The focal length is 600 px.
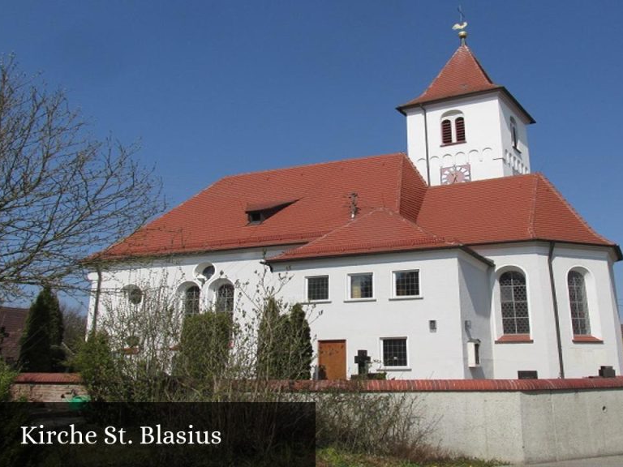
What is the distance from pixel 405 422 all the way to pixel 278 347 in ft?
11.0

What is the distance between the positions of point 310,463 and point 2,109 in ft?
29.1

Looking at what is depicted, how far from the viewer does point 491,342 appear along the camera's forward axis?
20155mm

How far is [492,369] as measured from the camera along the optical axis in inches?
781

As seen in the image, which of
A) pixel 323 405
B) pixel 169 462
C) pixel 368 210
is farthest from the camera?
pixel 368 210

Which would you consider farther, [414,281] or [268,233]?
[268,233]

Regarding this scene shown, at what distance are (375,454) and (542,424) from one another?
13.1 feet

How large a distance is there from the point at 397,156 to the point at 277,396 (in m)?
18.1

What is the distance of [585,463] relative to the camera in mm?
12458

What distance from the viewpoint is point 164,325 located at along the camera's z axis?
11.7 metres

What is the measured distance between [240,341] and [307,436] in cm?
204

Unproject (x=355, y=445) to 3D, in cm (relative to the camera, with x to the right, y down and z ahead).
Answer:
(82, 390, 1100)

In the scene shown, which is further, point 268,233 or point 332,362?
point 268,233

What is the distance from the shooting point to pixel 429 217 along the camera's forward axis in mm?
23560

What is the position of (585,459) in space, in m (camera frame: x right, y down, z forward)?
(6.07, 5.01, 13.02)

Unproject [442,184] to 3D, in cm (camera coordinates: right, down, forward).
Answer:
(596, -223, 2702)

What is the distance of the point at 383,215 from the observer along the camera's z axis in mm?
21040

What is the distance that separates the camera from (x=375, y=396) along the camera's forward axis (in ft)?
38.7

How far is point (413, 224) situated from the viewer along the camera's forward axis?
66.0 ft

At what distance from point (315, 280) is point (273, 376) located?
387 inches

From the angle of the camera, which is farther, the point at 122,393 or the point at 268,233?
the point at 268,233

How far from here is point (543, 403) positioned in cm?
1268

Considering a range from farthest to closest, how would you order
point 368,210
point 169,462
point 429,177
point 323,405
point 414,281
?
1. point 429,177
2. point 368,210
3. point 414,281
4. point 323,405
5. point 169,462
